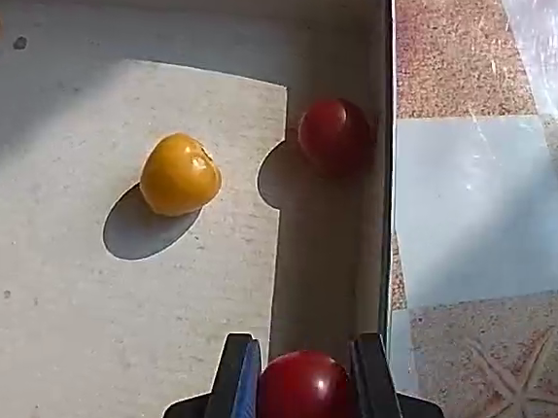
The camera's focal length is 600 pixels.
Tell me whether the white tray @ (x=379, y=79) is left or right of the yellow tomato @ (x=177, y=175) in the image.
right
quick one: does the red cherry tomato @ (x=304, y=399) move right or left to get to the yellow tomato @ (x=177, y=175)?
left
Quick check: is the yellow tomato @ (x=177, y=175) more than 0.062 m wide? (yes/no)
No
